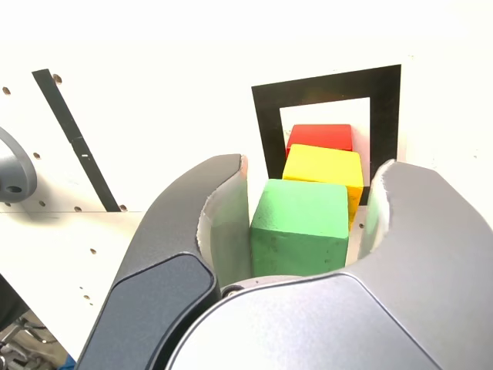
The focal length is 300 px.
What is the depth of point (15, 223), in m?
0.391
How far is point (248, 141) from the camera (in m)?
0.240
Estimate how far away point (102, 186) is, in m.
0.312
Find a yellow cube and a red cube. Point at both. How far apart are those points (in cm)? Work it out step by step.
Yellow cube: pixel (309, 163), depth ~ 16.8 cm
Red cube: pixel (334, 136), depth ~ 20.1 cm
Gap in the image plane ~ 3.2 cm
Depth gap = 20.1 - 16.8 = 3.3 cm
Straight-line distance = sqrt(gap in the image plane**2 + depth gap**2) = sqrt(3.2**2 + 3.3**2) = 4.6 cm
